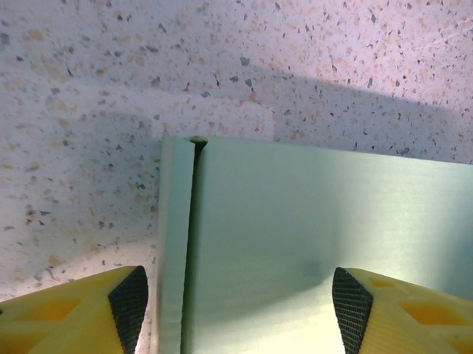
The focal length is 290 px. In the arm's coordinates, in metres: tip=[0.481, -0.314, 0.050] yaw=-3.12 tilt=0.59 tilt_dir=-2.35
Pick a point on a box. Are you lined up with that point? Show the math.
Box: at (261, 217)
Going straight down, the gripper lands at: (240, 282)
Gap right in the image ≈ 0.003 m
Gap up in the image ≈ 0.022 m
Image right, in the arm's axes = (cos(yaw), sin(yaw)) = (cos(-3.12), sin(-3.12)) = (-1.000, -0.022)
Image up, in the arm's axes = (-sin(yaw), cos(yaw)) = (0.022, -1.000)
Move = gap right × image right + gap up × image up = 0.003 × (-1.000, -0.022) + 0.022 × (0.022, -1.000) = (-0.003, -0.022) m
Goal = tip + move = (0.481, -0.314) + (-0.003, -0.022) = (0.478, -0.336) m
Length of the move = √((-0.003)² + (-0.022)²) = 0.022 m
Lined up (within 0.02 m)? 0.022 ≥ 0.02, so no
